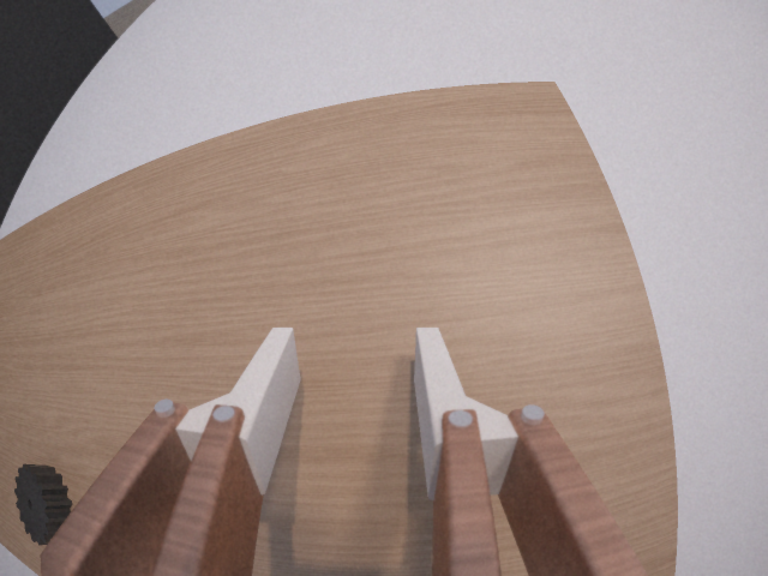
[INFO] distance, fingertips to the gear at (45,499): 18.2 cm
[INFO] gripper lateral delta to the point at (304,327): 2.0 cm to the left
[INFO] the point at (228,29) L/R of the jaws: left
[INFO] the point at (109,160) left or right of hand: left
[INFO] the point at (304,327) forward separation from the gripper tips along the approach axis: 2.1 cm
